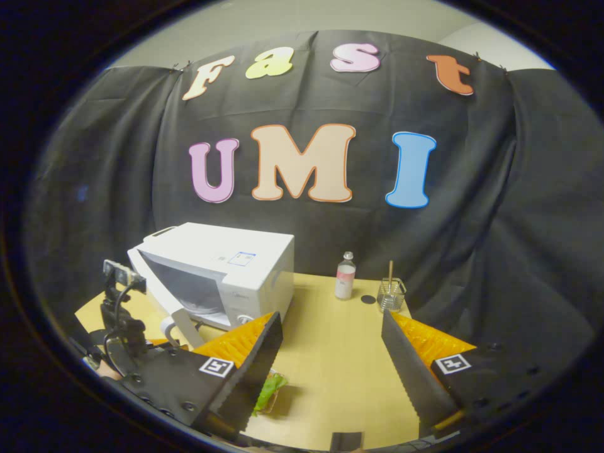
When you look at this photo, can you tell me which of the two, pixel (192, 270) or pixel (301, 277), is positioned farther away from the camera that took it? Tell me briefly. -> Of pixel (192, 270) and pixel (301, 277), the more remote from the camera is pixel (301, 277).
Is the separation between pixel (453, 168) and the camera under 30 cm? (yes/no) -> no
Please report the distance between the lens and pixel (287, 257). Tell me briefly. -> From the lens, pixel (287, 257) is about 55.4 cm away.
Length of the straight line joining pixel (170, 276) and pixel (453, 168)? Tell me briefly. -> The vector from pixel (170, 276) to pixel (453, 168) has a length of 107.8 cm.
distance pixel (209, 311) and pixel (287, 257)
Tell me briefly. -> From pixel (209, 311) to pixel (287, 257) it is 30.6 cm.
What's the straight distance from pixel (301, 277) over to pixel (192, 270)? Tell me briefly. -> The distance from pixel (301, 277) to pixel (192, 270) is 49.0 cm.
Along the viewing direction, how far away is pixel (492, 254)? Tell me briefly. -> Pixel (492, 254) sits 49.7 cm from the camera.
In this picture, how far from the camera is pixel (170, 276)? Tell me briefly. -> From the lens, pixel (170, 276) is about 56.9 cm away.
